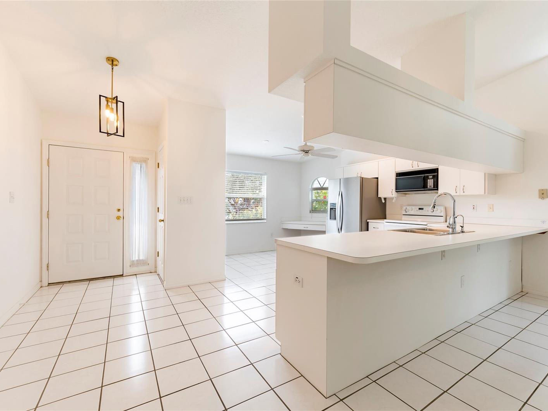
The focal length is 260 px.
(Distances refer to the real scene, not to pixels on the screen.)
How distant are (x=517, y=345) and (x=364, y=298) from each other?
4.89 feet

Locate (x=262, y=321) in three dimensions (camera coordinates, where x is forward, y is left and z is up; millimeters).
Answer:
(2591, 104, -1149)

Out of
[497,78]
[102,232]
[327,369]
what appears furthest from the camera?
[102,232]

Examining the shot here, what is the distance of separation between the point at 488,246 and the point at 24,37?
16.0 ft

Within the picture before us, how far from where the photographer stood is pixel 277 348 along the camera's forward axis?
2.08m

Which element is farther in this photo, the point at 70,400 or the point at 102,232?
the point at 102,232

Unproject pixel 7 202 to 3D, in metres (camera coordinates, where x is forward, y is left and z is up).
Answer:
(2.71, 2.64, 0.03)

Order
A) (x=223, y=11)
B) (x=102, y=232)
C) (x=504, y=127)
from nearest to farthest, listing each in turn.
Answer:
(x=223, y=11) → (x=504, y=127) → (x=102, y=232)

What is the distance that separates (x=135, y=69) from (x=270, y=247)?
516 centimetres

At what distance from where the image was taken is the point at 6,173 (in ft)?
8.86

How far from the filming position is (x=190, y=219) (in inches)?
148

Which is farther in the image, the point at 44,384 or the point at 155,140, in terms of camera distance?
the point at 155,140

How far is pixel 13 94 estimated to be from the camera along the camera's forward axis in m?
2.84

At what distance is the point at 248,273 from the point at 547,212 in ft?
13.9

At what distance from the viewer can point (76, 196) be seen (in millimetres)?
4097

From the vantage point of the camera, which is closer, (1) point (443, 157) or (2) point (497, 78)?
(1) point (443, 157)

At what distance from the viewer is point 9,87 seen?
8.96 ft

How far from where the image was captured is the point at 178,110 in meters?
3.67

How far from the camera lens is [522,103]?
3.28 m

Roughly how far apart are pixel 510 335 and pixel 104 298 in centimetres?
430

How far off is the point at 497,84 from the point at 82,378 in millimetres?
5462

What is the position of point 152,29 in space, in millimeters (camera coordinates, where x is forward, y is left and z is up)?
(2242, 1017, 1481)

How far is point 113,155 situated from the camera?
4.32 meters
